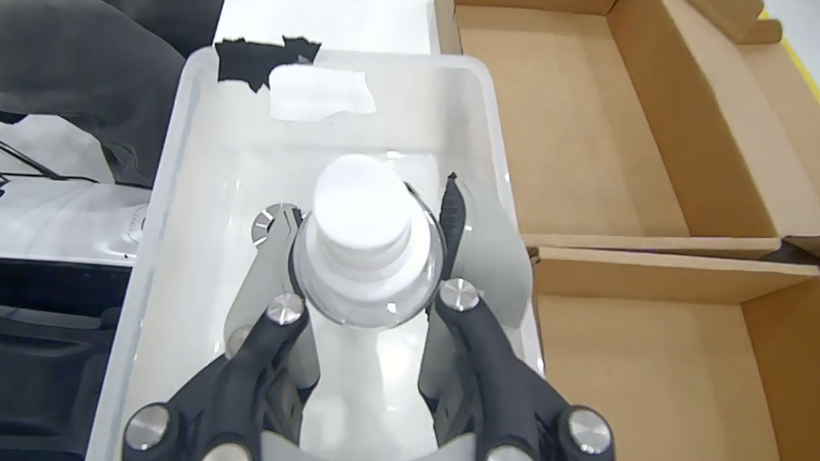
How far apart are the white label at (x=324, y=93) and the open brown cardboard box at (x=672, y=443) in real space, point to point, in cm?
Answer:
34.3 cm
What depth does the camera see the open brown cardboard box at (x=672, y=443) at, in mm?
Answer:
246 mm
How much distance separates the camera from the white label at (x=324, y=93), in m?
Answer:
0.273 m
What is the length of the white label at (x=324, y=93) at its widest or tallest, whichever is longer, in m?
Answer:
0.072 m
